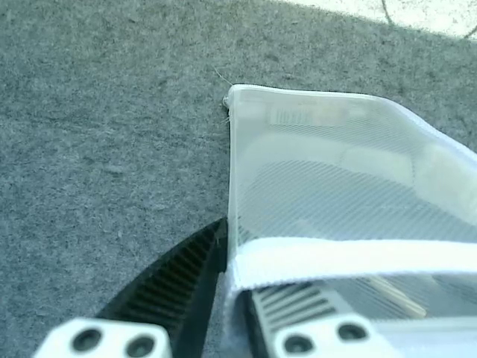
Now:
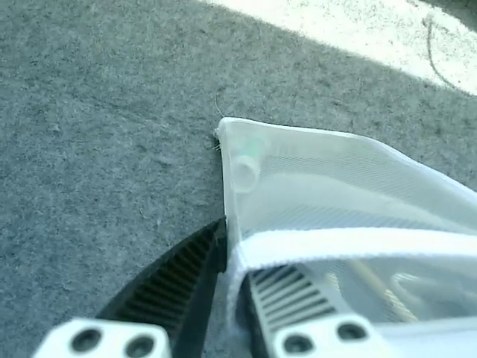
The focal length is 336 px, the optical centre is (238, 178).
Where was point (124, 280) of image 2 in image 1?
[97, 296]
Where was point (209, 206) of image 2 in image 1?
[169, 210]
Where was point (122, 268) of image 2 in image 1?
[92, 285]
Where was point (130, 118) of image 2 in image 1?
[71, 130]
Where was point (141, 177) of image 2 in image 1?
[95, 190]
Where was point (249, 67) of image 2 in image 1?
[189, 53]
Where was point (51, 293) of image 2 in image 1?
[26, 321]
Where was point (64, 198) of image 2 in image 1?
[19, 224]
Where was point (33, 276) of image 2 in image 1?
[4, 307]
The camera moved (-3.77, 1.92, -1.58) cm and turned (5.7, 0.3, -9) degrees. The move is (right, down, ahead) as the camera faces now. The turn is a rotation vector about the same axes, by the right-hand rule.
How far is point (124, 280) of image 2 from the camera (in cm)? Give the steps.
In image 1: (97, 296)
Lens distortion: small
Corrected for the turn = (97, 296) rotated by (-5.7, -0.3, 9) degrees = (69, 310)
Disparity in x = 69 - 124 = -55 px
Pixels from centre = 69 - 238 = -169 px
Depth = (focal length · move right - pixels from centre · move ahead) / disparity = (336 · (-3.77) - (-169) · (-1.58)) / (-55) = (-1266.72 - 267.02) / (-55) = -1533.74 / (-55) = 27.9 cm
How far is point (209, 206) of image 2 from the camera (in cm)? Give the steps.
In image 1: (169, 210)
Lens distortion: small
Corrected for the turn = (169, 210) rotated by (-5.7, -0.3, 9) degrees = (159, 233)
Disparity in x = 159 - 209 = -50 px
Pixels from centre = 159 - 238 = -79 px
Depth = (focal length · move right - pixels from centre · move ahead) / disparity = (336 · (-3.77) - (-79) · (-1.58)) / (-50) = (-1266.72 - 124.82) / (-50) = -1391.54 / (-50) = 27.8 cm
